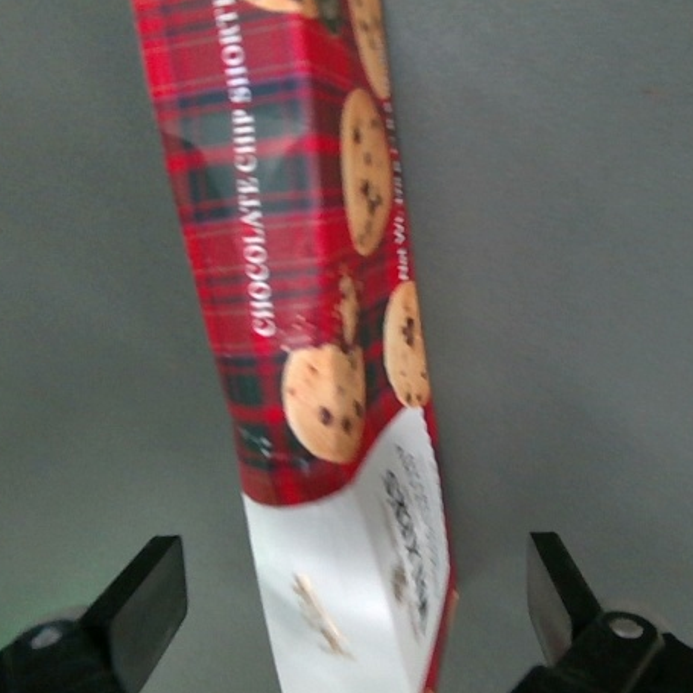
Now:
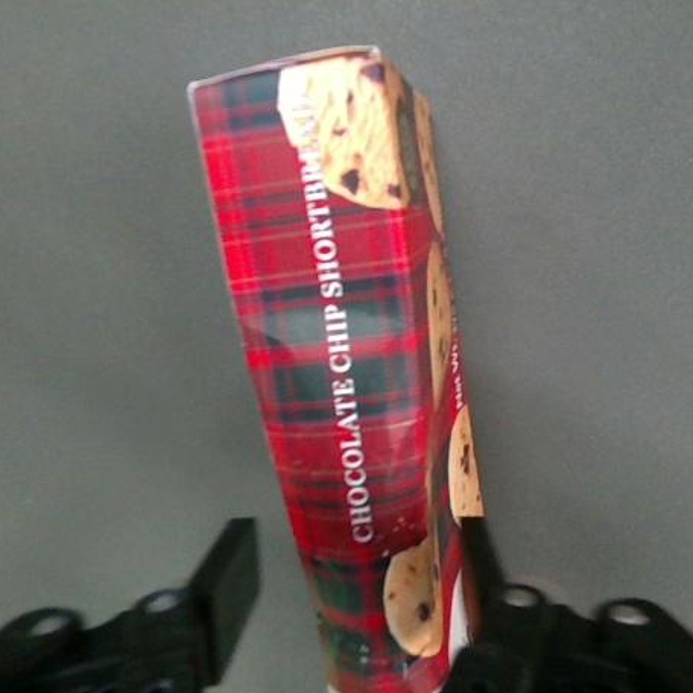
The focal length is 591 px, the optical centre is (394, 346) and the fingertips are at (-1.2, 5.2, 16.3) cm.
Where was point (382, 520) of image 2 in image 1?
[282, 316]
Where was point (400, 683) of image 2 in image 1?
[301, 479]
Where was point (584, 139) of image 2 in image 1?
[529, 15]
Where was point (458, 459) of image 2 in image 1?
[398, 326]
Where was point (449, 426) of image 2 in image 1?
[387, 288]
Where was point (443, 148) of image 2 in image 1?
[394, 28]
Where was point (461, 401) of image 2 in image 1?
[406, 275]
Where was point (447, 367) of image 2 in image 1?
[385, 229]
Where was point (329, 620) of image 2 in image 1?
[236, 418]
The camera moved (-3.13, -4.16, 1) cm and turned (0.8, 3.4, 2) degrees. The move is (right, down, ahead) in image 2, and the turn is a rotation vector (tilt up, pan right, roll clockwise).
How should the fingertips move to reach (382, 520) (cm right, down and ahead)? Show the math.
Same point in image 1: (282, 316)
Lens distortion: small
Without the rotation = (282, 316) rotated by (-0.8, -3.4, -2) degrees = (244, 329)
Shift in y = 329 − 520 = -191 px
Pixels from centre = 329 − 346 = -17 px
Depth = (focal length × move down − pixels from centre × move ahead) / shift = (591 × (-4.16) − (-17) × 1) / (-191) = (-2458.56 − (-17)) / (-191) = -2441.56 / (-191) = 12.8 cm
Right of the camera = (x − centre x) × depth / focal length = (382 − 394) × 12.8 / 591 = -0.3 cm
Down from the camera = (y − centre y) × depth / focal length = (520 − 346) × 12.8 / 591 = 3.8 cm
From the fingertips = (right, down, depth) − fingertips = (-0.3, 3.8, 12.8) − (-1.2, 5.2, 16.3) = (0.9, -1.4, -3.5) cm
Would closing now pinch that exact spot? no
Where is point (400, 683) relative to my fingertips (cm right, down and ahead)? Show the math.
Same point in image 1: (301, 479)
Lens distortion: small
Without the rotation = (301, 479) rotated by (-0.8, -3.4, -2) degrees = (269, 493)
Shift in y = 493 − 683 = -190 px
Pixels from centre = 493 − 346 = 147 px
Depth = (focal length × move down − pixels from centre × move ahead) / shift = (591 × (-4.16) − 147 × 1) / (-190) = (-2458.56 − 147) / (-190) = -2605.56 / (-190) = 13.7 cm
Right of the camera = (x − centre x) × depth / focal length = (400 − 394) × 13.7 / 591 = 0.1 cm
Down from the camera = (y − centre y) × depth / focal length = (683 − 346) × 13.7 / 591 = 7.8 cm
From the fingertips = (right, down, depth) − fingertips = (0.1, 7.8, 13.7) − (-1.2, 5.2, 16.3) = (1.3, 2.6, -2.6) cm
Would closing now pinch that exact spot? no
